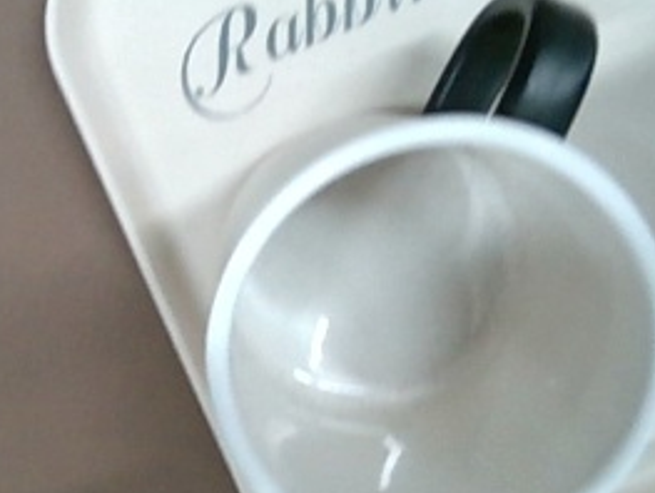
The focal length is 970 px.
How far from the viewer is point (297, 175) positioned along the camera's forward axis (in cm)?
18.9

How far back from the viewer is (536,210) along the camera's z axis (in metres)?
0.262

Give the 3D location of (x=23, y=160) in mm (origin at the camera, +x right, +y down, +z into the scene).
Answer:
(-86, -24, 266)

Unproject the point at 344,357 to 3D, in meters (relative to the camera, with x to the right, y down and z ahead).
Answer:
(0.004, 0.032, 0.283)

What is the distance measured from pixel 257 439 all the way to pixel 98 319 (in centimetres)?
9.0

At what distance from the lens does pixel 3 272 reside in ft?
0.889

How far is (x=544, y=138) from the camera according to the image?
0.192 m

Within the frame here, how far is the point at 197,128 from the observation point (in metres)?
0.266

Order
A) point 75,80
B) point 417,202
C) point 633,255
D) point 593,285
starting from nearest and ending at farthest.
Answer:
1. point 633,255
2. point 593,285
3. point 75,80
4. point 417,202

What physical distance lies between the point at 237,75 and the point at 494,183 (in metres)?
0.078

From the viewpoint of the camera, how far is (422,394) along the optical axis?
0.941 feet

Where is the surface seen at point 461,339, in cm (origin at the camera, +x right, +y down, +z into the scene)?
(3.8, 2.7, 28.6)

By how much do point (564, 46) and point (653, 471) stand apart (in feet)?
0.508

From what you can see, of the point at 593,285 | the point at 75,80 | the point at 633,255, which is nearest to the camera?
the point at 633,255

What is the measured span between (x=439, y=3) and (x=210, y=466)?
0.150m

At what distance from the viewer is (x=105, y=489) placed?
288 mm

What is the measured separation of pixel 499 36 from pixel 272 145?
0.070 meters

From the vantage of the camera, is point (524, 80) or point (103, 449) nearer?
point (524, 80)

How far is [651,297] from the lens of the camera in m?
0.202

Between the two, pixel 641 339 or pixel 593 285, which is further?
pixel 593 285

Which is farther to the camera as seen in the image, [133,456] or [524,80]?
[133,456]

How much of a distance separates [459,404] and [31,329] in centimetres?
12.5

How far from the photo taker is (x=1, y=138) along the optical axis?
0.264 m
